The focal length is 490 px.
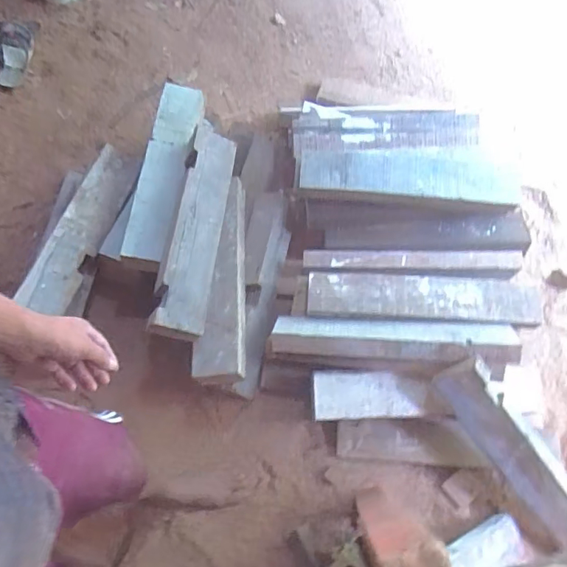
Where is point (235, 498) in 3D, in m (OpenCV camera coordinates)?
(-0.114, 0.512, 1.172)

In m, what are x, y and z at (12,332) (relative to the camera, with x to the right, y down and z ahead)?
(-0.291, 0.053, 0.530)

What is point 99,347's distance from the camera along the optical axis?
0.63m

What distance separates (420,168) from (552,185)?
0.68 m

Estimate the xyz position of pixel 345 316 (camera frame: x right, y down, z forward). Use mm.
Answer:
(146, 79, 1168)

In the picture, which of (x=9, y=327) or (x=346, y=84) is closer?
(x=9, y=327)

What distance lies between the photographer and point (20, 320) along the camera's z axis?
0.53 m

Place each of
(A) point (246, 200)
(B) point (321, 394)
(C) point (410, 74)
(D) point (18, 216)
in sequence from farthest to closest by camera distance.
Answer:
(C) point (410, 74), (D) point (18, 216), (A) point (246, 200), (B) point (321, 394)

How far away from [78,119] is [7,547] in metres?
1.40

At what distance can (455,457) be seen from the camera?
45.85 inches

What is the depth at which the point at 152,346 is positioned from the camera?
129.3cm

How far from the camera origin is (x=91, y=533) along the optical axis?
1136 mm

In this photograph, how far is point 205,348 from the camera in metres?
1.09

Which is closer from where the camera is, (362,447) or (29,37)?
(362,447)

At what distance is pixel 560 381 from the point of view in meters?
1.27

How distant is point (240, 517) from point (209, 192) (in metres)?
0.77

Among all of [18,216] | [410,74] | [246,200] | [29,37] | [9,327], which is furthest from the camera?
[410,74]

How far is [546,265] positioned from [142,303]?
3.719ft

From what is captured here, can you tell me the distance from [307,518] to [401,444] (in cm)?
28.1

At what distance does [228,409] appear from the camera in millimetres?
1245

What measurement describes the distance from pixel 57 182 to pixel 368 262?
36.51 inches

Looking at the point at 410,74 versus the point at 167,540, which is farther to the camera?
the point at 410,74

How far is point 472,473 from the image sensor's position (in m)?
1.14
